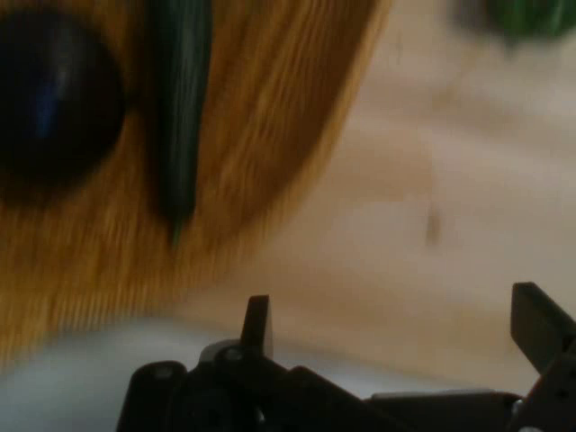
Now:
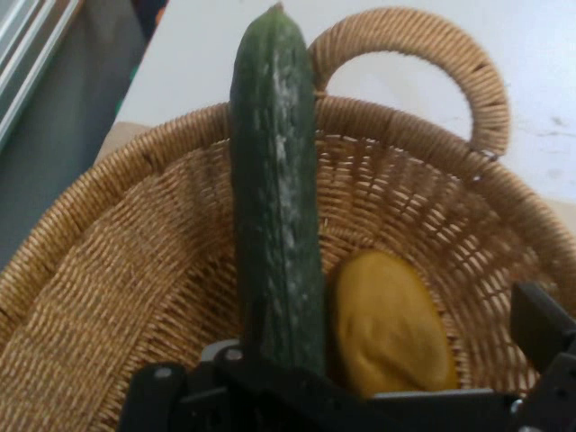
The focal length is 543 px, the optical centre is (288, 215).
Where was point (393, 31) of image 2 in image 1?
out of view
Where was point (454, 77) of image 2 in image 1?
out of view
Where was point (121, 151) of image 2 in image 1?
out of view
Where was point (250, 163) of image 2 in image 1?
out of view
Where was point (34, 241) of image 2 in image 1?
out of view
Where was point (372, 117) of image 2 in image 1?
out of view
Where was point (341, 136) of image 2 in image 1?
out of view
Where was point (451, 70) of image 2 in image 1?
out of view
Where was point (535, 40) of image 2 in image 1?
out of view
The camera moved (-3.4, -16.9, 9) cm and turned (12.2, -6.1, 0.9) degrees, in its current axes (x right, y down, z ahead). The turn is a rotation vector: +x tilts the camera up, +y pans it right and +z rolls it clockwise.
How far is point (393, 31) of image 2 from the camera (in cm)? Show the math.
In image 1: out of view, so can't triangulate
Estimated depth ≈ 24.2 cm
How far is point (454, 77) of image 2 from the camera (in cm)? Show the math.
In image 1: out of view, so can't triangulate
Estimated depth ≈ 24.3 cm
